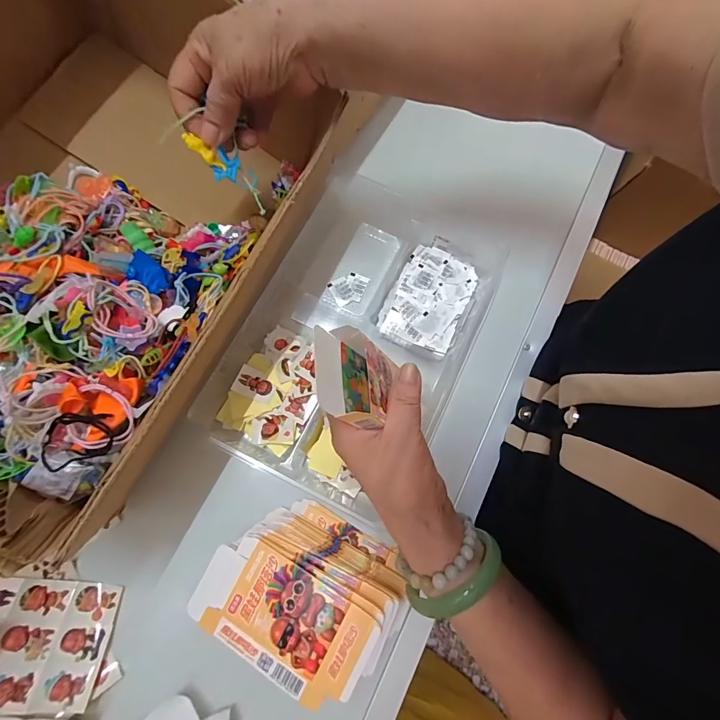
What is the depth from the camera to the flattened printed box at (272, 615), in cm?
30.7
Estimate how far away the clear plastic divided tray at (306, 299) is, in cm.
40.8
